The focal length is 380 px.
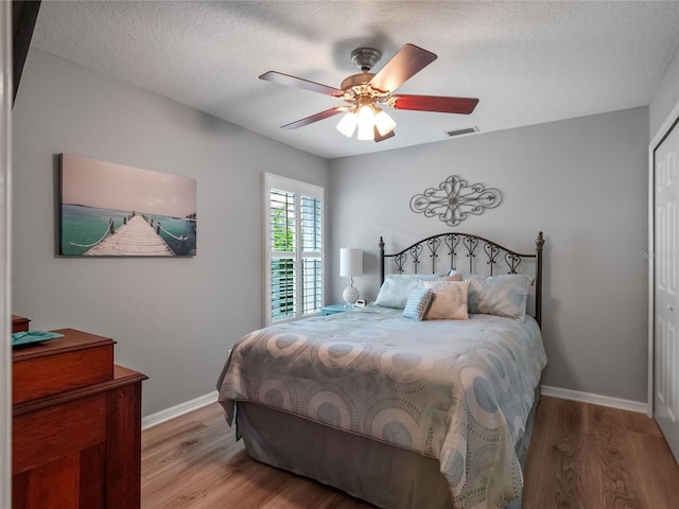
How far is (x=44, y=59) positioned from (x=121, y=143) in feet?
1.98

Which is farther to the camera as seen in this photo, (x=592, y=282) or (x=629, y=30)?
(x=592, y=282)

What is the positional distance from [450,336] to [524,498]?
0.90 m

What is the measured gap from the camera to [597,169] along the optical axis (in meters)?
3.27

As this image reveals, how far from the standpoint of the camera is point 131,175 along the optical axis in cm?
270

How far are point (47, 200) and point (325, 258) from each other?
2.94m

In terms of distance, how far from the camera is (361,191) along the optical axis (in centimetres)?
461

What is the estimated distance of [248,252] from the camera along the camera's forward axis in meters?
3.69

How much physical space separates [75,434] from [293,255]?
3176 mm

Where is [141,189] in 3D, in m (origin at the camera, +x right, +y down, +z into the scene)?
(-1.44, -0.48, 2.77)

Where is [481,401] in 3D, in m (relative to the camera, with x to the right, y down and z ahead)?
(0.62, 0.64, 1.65)

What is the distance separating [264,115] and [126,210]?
4.58 ft

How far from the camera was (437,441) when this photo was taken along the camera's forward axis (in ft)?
5.46

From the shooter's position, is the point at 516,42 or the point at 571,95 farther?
the point at 571,95

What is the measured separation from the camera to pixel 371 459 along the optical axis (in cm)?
193

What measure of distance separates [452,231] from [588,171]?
1.29 m

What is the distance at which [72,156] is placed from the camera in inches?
94.4

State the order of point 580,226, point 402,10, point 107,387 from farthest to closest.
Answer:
point 580,226 > point 402,10 > point 107,387

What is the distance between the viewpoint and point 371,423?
6.07 feet

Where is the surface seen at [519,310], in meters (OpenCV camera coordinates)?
(1.45, 0.45, 3.07)

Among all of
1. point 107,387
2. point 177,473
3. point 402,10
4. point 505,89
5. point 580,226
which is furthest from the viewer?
point 580,226

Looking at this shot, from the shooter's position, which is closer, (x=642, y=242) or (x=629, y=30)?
(x=629, y=30)

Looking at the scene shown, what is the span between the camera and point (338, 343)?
7.13ft
